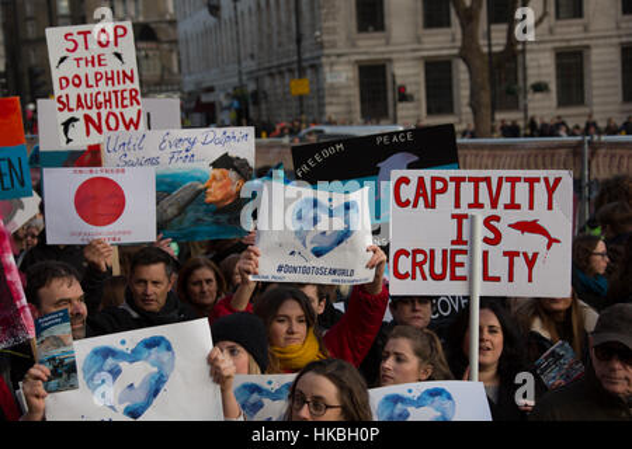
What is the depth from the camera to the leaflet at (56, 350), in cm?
335.5
